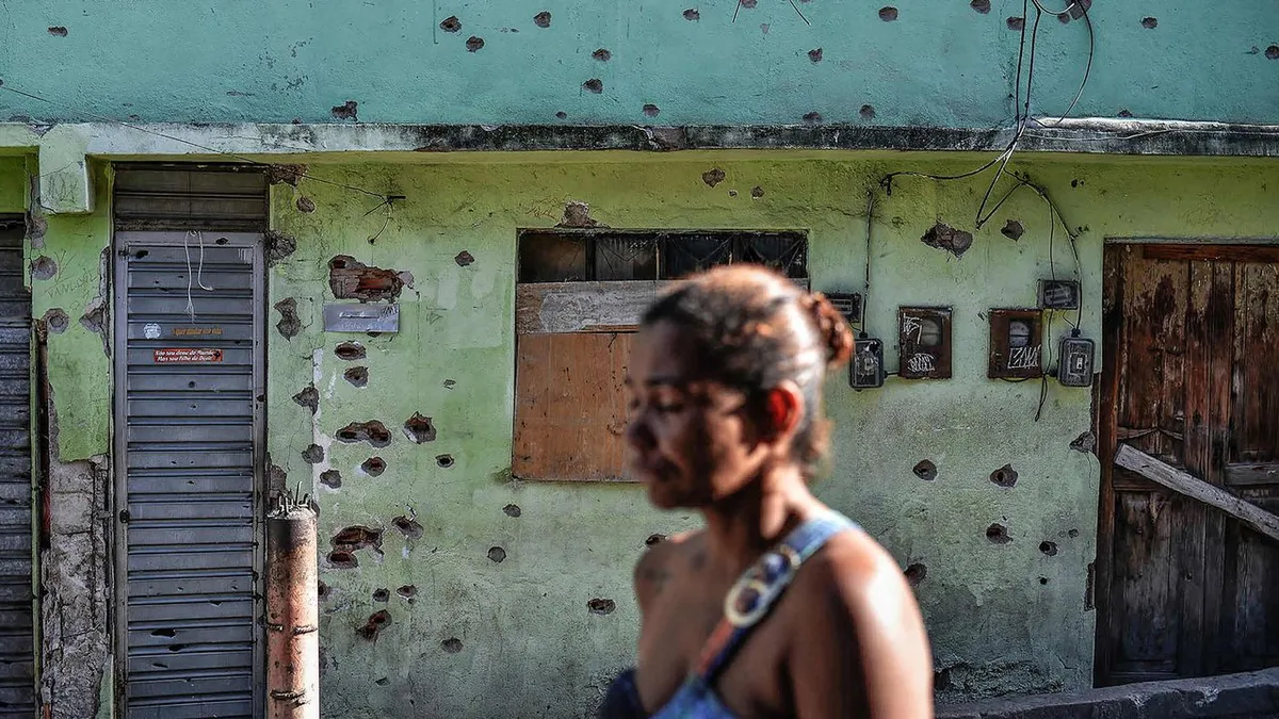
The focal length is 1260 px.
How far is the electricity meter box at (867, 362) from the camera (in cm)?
615.2
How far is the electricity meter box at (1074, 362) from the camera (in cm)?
623.8
